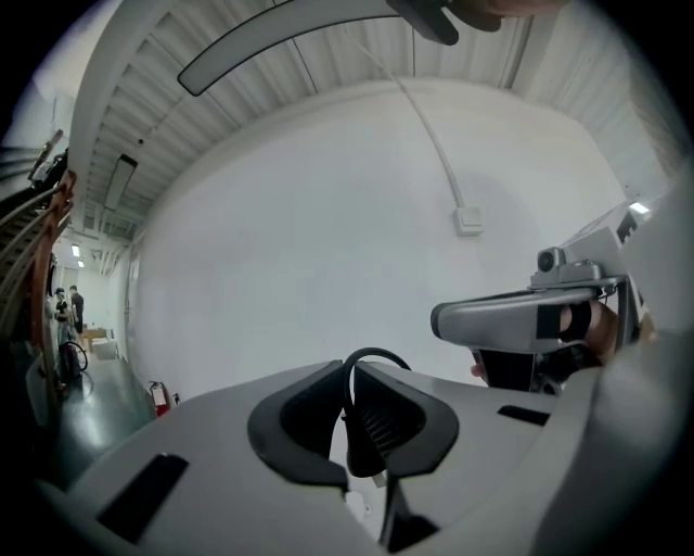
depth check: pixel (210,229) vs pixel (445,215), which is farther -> Pixel (210,229)
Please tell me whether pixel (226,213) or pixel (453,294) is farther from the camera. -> Pixel (226,213)
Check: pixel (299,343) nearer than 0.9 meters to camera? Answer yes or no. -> Yes
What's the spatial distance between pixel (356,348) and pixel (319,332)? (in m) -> 0.136 meters
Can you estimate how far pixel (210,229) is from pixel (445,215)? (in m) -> 1.167 meters
